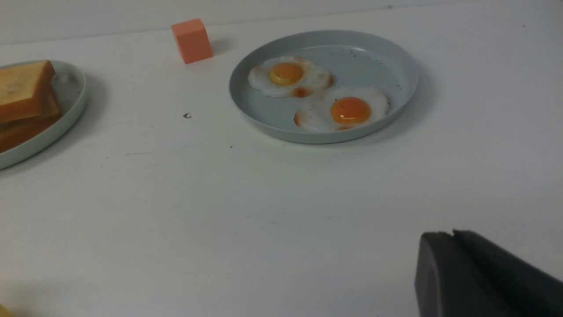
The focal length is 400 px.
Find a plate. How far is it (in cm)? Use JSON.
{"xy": [366, 60], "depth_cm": 44.0}
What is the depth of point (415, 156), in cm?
33.3
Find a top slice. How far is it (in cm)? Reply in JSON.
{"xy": [24, 78], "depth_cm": 40.1}
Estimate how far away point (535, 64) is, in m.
0.41
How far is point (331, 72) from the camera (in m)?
0.43
